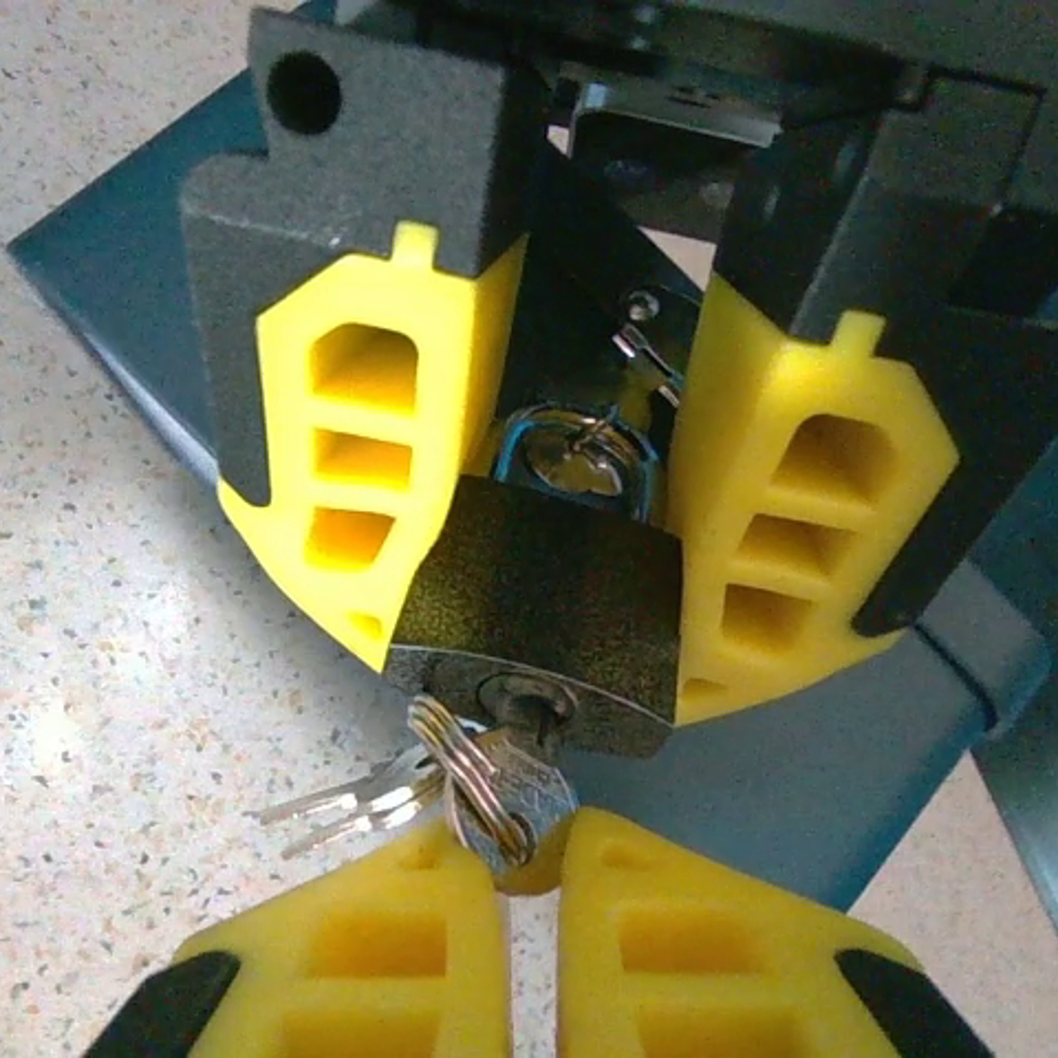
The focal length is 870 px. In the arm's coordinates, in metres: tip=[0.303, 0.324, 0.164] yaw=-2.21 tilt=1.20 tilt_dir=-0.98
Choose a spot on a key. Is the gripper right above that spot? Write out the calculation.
Key: pixel (527, 776)
Where the gripper would land: (83, 999)
Gap right in the picture: about -0.006 m (measured in the arm's xy plane; from this camera angle, the point appears right of the landing spot)
Gap up in the picture: about 0.006 m
Picture right, in the arm's axes = (cos(yaw), sin(yaw)) = (cos(-2.21), sin(-2.21)) = (-0.597, -0.803)
Picture up, in the arm's axes = (-sin(yaw), cos(yaw)) = (0.803, -0.597)
Move = gap right * picture right + gap up * picture up = -0.006 * (-0.597, -0.803) + 0.006 * (0.803, -0.597) = (0.008, 0.001) m
New position = tip + move = (0.303, 0.324) + (0.008, 0.001) = (0.311, 0.325) m
Length of the move = sqrt(0.008^2 + 0.001^2) = 0.008 m
Lined up (within 0.02 m)? 0.008 < 0.02, so yes
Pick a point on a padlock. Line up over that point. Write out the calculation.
Padlock: pixel (538, 620)
Where the gripper would land: (83, 999)
Gap right in the picture: about -0.010 m (measured in the arm's xy plane; from this camera angle, the point appears right of the landing spot)
Gap up in the picture: about 0.020 m
Picture right, in the arm's axes = (cos(yaw), sin(yaw)) = (cos(-2.21), sin(-2.21)) = (-0.597, -0.803)
Picture up, in the arm's axes = (-sin(yaw), cos(yaw)) = (0.803, -0.597)
Move = gap right * picture right + gap up * picture up = -0.010 * (-0.597, -0.803) + 0.020 * (0.803, -0.597) = (0.022, -0.004) m
New position = tip + move = (0.303, 0.324) + (0.022, -0.004) = (0.325, 0.320) m
Length of the move = sqrt(0.022^2 + (-0.004)^2) = 0.022 m
Already lined up (within 0.02 m)? 0.022 >= 0.02, so no
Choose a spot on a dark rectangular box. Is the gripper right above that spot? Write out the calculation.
Dark rectangular box: pixel (803, 772)
Where the gripper would land: (83, 999)
Gap right in the picture: about 0.057 m
Gap up in the picture: about 0.022 m
Picture right, in the arm's axes = (cos(yaw), sin(yaw)) = (cos(-2.21), sin(-2.21)) = (-0.597, -0.803)
Picture up, in the arm's axes = (-sin(yaw), cos(yaw)) = (0.803, -0.597)
Move = gap right * picture right + gap up * picture up = 0.057 * (-0.597, -0.803) + 0.022 * (0.803, -0.597) = (-0.016, -0.059) m
New position = tip + move = (0.303, 0.324) + (-0.016, -0.059) = (0.287, 0.265) m
Length of the move = sqrt((-0.016)^2 + (-0.059)^2) = 0.061 m
Lined up (within 0.02 m)? 0.061 >= 0.02, so no
